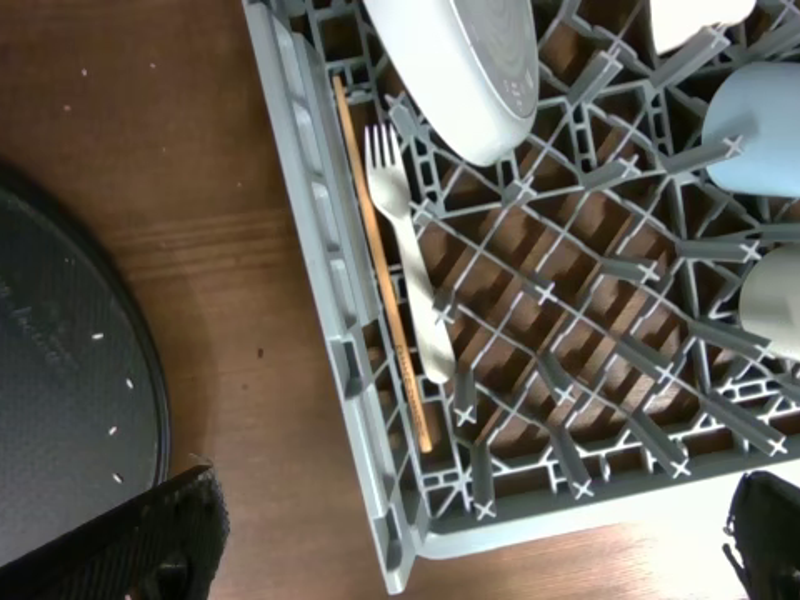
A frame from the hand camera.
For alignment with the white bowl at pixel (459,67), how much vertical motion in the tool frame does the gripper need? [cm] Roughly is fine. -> Up: 7 centimetres.
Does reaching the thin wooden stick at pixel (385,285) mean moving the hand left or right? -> Left.
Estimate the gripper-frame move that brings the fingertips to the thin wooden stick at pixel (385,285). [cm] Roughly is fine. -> Left: 6 centimetres; down: 6 centimetres; forward: 24 centimetres.
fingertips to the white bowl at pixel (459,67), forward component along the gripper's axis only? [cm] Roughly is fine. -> ~13 centimetres.
